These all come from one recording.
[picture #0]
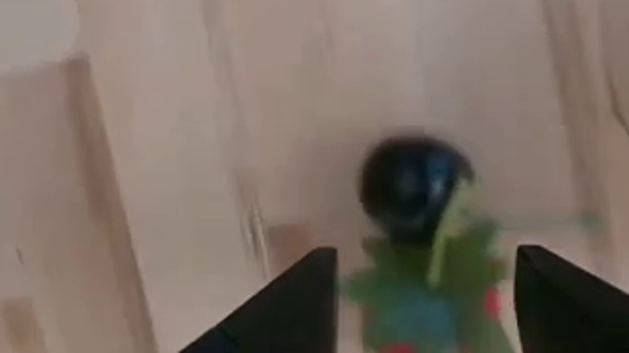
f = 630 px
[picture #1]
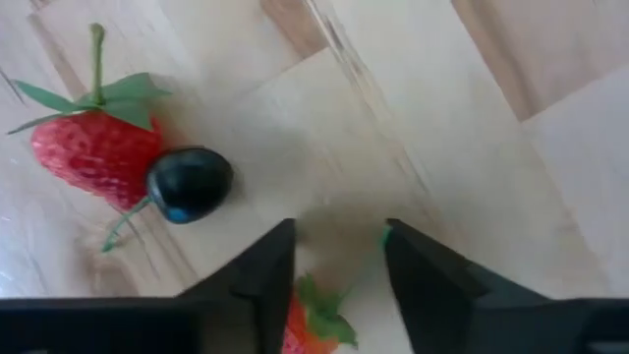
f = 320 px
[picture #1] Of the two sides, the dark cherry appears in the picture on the left.
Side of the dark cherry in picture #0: right.
